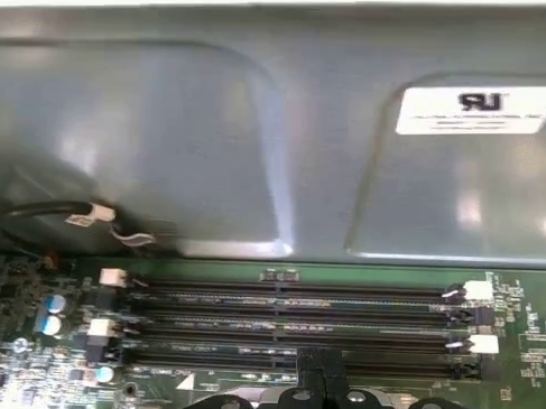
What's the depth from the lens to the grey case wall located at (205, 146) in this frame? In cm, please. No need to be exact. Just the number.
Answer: 12
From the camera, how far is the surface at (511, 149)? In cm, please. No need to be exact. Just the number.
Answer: 10
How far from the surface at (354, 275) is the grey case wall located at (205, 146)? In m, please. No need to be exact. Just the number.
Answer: 0.10
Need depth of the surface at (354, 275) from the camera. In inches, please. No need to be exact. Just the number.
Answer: 7
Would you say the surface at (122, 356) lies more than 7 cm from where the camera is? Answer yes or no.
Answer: Yes
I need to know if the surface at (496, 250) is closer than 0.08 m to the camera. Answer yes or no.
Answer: No
